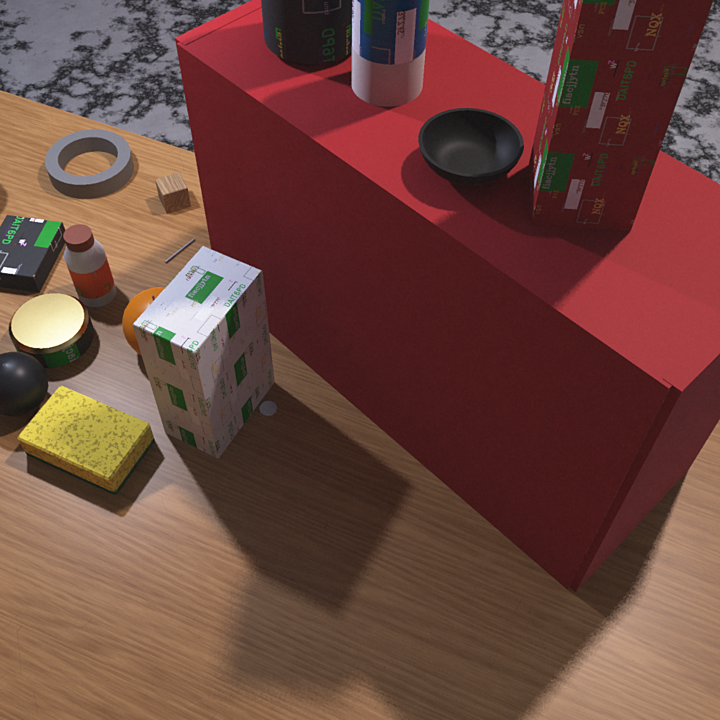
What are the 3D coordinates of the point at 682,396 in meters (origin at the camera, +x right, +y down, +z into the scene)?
(0.209, 0.024, 0.574)

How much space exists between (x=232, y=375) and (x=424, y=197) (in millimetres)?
285

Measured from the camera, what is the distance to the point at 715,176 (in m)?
2.13

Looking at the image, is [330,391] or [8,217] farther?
[8,217]

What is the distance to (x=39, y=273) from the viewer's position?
1.02 metres

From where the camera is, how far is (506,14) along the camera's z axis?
2531 millimetres

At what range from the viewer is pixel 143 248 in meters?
1.08

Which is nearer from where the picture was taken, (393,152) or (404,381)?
(393,152)

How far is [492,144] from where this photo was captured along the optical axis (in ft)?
2.27

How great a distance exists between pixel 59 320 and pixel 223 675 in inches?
16.72

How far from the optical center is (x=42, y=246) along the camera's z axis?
1.04m

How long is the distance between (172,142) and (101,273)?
128.1 cm

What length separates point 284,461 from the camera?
901 millimetres

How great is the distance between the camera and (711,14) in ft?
8.35

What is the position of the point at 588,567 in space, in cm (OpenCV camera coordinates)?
(20.0, 18.1, 77.6)

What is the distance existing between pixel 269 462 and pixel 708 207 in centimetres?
47.7

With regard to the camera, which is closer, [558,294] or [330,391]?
[558,294]
